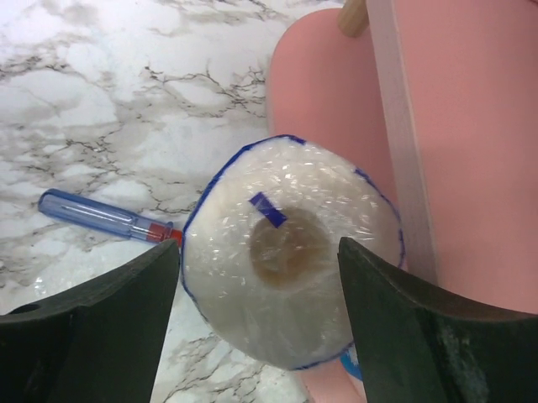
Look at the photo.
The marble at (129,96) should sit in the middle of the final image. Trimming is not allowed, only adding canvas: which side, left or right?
Left
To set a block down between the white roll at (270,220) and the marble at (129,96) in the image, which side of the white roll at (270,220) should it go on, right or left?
Left
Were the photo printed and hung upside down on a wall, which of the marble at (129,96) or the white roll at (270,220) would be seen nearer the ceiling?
The white roll
